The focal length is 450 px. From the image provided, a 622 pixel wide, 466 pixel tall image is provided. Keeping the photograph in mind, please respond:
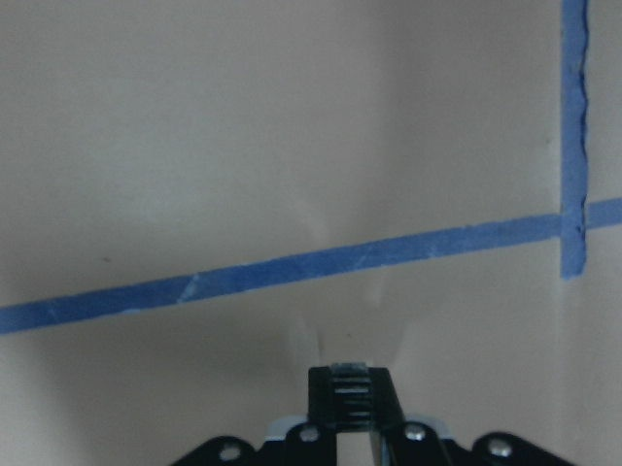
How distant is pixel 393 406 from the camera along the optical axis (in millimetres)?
130

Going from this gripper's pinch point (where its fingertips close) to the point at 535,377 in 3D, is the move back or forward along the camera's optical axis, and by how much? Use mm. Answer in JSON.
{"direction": "forward", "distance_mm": 20}

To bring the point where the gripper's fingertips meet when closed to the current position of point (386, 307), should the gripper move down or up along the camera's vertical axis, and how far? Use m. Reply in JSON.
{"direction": "up", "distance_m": 0.031}

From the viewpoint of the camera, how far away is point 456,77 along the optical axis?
145 millimetres

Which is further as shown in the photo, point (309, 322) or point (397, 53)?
point (309, 322)

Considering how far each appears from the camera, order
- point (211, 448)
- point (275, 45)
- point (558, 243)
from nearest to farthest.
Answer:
point (211, 448), point (275, 45), point (558, 243)

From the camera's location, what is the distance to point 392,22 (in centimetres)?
13.9

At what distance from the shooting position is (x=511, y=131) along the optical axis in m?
0.152

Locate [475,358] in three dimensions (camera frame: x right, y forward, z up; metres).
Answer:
(0.063, 0.175, -0.048)

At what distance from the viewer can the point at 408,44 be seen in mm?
141

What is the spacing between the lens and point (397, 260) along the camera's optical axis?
0.162 m

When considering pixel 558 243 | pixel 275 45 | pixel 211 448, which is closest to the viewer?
pixel 211 448

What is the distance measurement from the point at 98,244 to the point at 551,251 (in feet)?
0.526

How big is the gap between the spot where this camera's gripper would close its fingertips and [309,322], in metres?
0.029

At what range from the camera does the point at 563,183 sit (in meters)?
0.158

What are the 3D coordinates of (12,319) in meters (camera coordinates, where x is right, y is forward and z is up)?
(-0.105, 0.157, -0.030)

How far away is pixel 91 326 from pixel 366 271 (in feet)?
0.327

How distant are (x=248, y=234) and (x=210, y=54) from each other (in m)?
0.058

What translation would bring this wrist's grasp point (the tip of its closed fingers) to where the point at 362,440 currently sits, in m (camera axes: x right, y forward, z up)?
(0.007, 0.020, -0.025)

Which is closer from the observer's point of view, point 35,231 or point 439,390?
point 35,231

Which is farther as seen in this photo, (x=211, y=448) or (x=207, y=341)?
(x=207, y=341)

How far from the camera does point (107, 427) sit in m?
0.171

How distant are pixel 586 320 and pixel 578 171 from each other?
0.060 m

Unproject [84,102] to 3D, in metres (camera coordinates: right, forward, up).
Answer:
(-0.071, 0.139, 0.041)

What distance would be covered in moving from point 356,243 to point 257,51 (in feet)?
0.231

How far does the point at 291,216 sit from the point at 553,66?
99 mm

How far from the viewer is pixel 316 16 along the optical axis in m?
0.137
